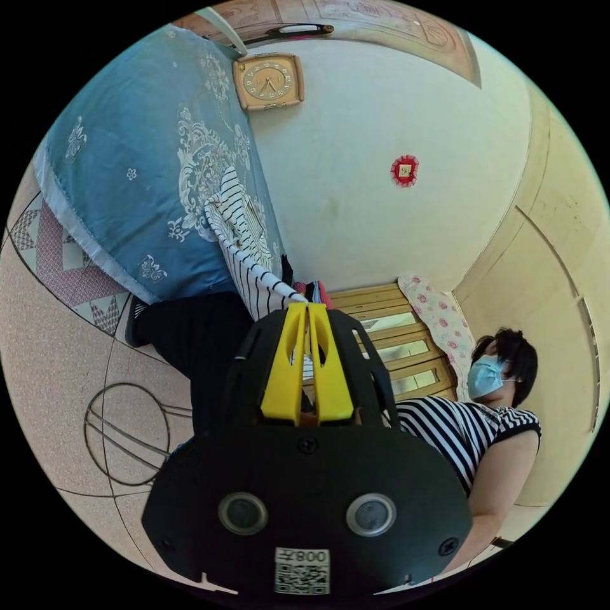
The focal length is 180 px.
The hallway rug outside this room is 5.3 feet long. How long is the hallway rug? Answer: The hallway rug is 5.3 feet long.
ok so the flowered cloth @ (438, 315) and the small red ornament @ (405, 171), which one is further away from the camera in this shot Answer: the flowered cloth
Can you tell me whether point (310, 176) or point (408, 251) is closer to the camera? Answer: point (310, 176)
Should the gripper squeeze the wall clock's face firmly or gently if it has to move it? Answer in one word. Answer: Gently
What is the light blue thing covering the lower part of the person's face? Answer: It is a face mask.
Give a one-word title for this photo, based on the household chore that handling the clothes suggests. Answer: Laundry
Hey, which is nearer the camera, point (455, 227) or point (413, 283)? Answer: point (455, 227)
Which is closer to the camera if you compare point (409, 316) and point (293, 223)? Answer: point (293, 223)
